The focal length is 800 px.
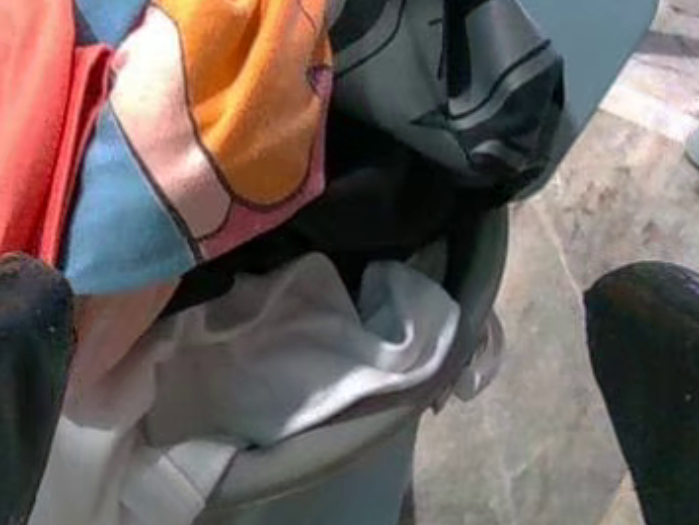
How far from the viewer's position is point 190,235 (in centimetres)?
21.4

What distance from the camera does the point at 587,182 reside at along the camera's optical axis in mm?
1236

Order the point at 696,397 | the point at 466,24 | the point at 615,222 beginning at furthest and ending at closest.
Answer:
the point at 615,222 → the point at 466,24 → the point at 696,397

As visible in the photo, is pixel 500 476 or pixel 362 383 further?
pixel 500 476

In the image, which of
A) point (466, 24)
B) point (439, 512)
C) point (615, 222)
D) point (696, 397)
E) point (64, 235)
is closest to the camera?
point (696, 397)

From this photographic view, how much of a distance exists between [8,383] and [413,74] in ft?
0.65

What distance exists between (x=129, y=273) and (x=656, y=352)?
15.2cm

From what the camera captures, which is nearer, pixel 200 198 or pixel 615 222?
pixel 200 198

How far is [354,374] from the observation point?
292 millimetres

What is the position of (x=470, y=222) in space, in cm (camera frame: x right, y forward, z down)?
(4.9, 32.5, -1.6)

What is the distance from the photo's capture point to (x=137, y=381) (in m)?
0.27

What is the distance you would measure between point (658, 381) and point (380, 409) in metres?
0.21

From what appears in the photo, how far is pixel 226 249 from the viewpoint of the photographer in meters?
0.22

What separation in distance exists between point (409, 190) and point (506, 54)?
0.180 feet

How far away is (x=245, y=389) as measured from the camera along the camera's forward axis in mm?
286

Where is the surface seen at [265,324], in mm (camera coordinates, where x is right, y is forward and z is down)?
(-30, 286, 23)

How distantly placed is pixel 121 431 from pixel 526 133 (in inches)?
6.60

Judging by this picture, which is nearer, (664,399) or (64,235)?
(664,399)

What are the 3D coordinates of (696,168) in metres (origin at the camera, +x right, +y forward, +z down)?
(0.541, 1.281, -0.147)

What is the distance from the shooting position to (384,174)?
261mm

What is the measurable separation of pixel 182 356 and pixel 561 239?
3.129ft

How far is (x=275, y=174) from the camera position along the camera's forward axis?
0.736 feet

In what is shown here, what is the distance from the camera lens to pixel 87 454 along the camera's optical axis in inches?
9.89
